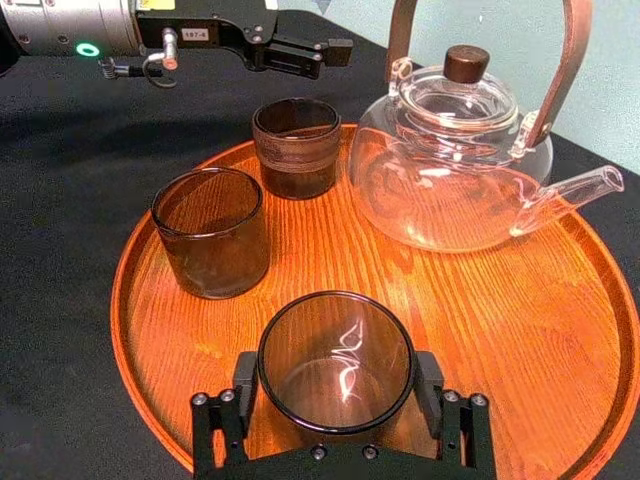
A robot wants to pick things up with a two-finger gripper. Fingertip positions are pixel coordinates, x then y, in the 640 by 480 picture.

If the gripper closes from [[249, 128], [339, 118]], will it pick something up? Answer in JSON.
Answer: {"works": false, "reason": "slips"}

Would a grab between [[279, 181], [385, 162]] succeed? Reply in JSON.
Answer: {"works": false, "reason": "slips"}

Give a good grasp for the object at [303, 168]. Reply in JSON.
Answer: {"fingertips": [[245, 152], [351, 147]]}

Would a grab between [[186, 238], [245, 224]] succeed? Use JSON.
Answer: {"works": false, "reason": "too_narrow"}

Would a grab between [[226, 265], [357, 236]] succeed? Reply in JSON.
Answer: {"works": false, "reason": "finger_hits_object"}

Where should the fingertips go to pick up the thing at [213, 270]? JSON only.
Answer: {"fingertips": [[147, 250], [281, 218]]}

